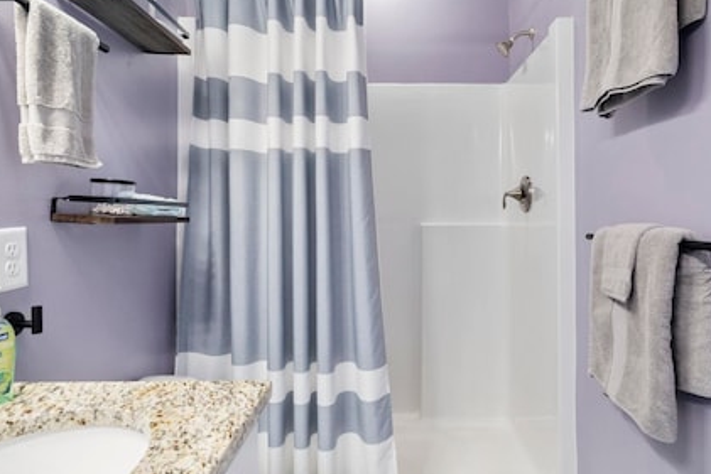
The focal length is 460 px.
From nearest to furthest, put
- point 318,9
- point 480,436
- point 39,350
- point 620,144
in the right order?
point 39,350 < point 620,144 < point 318,9 < point 480,436

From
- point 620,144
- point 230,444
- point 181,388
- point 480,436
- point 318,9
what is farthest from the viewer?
point 480,436

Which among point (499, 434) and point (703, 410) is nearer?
point (703, 410)

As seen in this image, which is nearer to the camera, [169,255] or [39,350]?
[39,350]

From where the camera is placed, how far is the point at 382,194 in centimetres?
236

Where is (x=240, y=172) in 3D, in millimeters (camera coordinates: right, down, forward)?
(-366, -209, 1533)

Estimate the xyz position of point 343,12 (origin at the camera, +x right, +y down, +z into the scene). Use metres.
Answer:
(-0.03, -0.75, 1.54)

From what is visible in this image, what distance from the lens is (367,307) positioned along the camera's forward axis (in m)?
1.50

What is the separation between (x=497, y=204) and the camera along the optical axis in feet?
7.61

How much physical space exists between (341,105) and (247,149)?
0.34 meters

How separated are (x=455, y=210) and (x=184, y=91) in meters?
1.36

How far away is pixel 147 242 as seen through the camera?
148 centimetres

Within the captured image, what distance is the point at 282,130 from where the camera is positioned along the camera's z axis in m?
1.54

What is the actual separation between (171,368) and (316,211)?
0.74 metres

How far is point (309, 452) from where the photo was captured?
156 centimetres

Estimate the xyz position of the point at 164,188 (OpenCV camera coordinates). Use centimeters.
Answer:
(-62, -16, 156)

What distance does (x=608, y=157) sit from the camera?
4.26ft

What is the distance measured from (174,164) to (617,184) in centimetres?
141

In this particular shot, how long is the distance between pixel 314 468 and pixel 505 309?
3.90 feet

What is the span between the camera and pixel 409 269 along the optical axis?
235 cm

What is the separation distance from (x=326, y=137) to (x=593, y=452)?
133 centimetres

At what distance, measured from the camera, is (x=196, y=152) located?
5.17 feet
